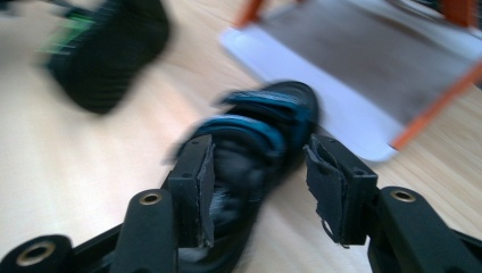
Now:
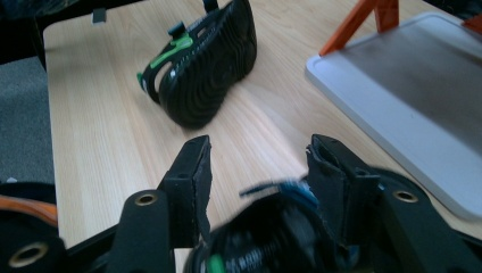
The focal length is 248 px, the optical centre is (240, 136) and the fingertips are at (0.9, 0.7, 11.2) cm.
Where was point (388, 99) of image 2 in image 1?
[300, 65]
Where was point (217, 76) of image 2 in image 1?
[120, 57]
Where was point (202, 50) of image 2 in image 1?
[98, 30]
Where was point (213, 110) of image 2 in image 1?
[119, 93]
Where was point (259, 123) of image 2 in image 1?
[171, 101]
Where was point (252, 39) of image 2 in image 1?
[160, 16]
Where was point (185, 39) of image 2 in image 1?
[80, 21]
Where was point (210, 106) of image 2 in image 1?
[116, 88]
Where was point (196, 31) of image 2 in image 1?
[100, 12]
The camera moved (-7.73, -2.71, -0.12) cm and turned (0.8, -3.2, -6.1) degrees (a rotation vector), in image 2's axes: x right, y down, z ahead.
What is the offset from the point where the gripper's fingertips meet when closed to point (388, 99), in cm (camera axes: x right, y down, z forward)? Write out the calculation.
Same point in image 1: (300, 65)
Lens distortion: small
With the camera's turn undone = (300, 65) rotated by (-0.8, 3.2, 6.1) degrees = (322, 75)
Parallax in x = 322 − 388 = -66 px
Pixels from centre = 322 − 240 = 82 px
Depth = (focal length × move right − pixels from centre × move ahead) / parallax = (248 × (-7.73) − 82 × (-0.12)) / (-66) = (-1917.04 − (-9.84)) / (-66) = -1907.2 / (-66) = 28.9 cm
Right of the camera ≈ 17.4 cm
Down from the camera ≈ -4.3 cm
Offset = (right, down, depth) − fingertips = (17.4, -4.3, 28.9) − (0.9, 0.7, 11.2) = (16.5, -5.0, 17.7) cm
Between the fingers? no
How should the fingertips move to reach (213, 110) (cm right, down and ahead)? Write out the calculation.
Same point in image 1: (119, 93)
Lens distortion: small
With the camera's turn undone = (119, 93) rotated by (-0.8, 3.2, 6.1) degrees = (141, 86)
Parallax in x = 141 − 213 = -72 px
Pixels from centre = 141 − 240 = -99 px
Depth = (focal length × move right − pixels from centre × move ahead) / parallax = (248 × (-7.73) − (-99) × (-0.12)) / (-72) = (-1917.04 − 11.88) / (-72) = -1928.92 / (-72) = 26.8 cm
Right of the camera = (x − centre x) × depth / focal length = (213 − 240) × 26.8 / 248 = -2.9 cm
Down from the camera = (y − centre y) × depth / focal length = (110 − 136) × 26.8 / 248 = -2.8 cm
Offset = (right, down, depth) − fingertips = (-2.9, -2.8, 26.8) − (0.9, 0.7, 11.2) = (-3.8, -3.5, 15.6) cm
Between the fingers? no
